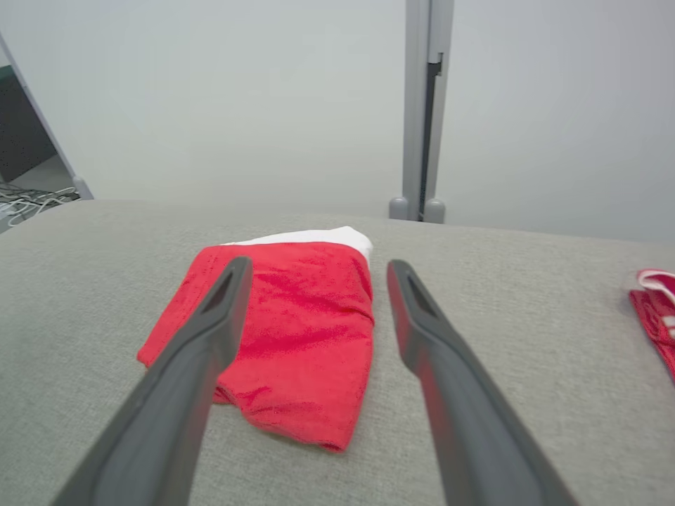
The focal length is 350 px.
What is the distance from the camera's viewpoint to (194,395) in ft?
0.214

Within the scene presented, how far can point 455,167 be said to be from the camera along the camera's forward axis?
62.7cm

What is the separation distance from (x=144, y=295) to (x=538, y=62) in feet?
1.967

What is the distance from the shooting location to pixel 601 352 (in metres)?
0.247

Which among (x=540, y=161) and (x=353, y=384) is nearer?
(x=353, y=384)

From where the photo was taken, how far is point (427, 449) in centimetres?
20.4

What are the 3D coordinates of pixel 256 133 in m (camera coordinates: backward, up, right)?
(-0.708, 0.251, -0.171)

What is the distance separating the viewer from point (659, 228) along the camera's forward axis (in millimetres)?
574

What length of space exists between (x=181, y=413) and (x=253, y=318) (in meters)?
0.183

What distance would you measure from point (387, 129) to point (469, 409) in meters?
0.613

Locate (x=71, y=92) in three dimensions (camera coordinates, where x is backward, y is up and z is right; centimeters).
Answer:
(-80.0, 40.0, -66.2)

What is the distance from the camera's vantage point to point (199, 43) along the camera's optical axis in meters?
0.629

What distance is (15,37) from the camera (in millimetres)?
752

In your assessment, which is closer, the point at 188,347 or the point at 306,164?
the point at 188,347

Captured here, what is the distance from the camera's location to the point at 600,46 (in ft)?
1.504

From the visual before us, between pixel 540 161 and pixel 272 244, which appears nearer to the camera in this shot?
pixel 272 244

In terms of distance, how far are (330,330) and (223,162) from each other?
65.2 centimetres

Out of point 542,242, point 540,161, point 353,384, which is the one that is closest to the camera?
point 353,384

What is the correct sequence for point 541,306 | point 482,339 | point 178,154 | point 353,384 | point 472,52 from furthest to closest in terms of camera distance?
point 178,154, point 472,52, point 541,306, point 482,339, point 353,384

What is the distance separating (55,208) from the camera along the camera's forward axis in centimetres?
55.9

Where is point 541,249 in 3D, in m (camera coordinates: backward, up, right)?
(-0.356, 0.004, 0.208)

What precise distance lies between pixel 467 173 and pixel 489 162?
4.0cm

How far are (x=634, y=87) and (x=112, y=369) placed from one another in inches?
27.97
